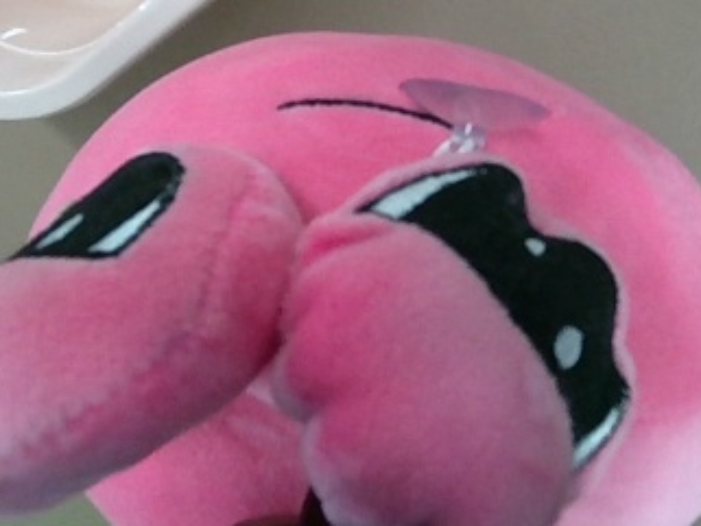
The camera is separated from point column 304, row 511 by 13.6cm.
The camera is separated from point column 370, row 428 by 10.5cm.
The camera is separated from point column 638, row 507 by 16.6cm.
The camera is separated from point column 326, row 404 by 10.9cm.
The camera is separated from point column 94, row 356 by 10.7cm.
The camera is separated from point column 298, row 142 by 15.7cm.
